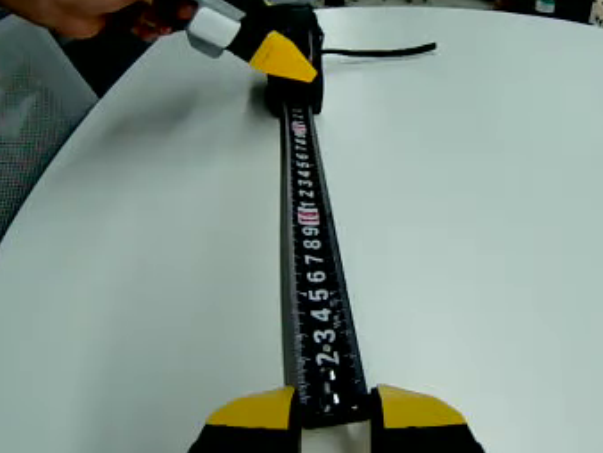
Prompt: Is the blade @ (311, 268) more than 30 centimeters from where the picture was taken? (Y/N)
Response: N

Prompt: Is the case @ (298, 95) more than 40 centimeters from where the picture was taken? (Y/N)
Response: N

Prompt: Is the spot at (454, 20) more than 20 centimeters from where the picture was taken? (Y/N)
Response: Y

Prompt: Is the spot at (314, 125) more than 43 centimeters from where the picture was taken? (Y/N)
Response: N

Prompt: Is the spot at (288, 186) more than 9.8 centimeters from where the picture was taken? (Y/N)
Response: Y

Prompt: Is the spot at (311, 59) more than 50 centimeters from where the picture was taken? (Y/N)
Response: N

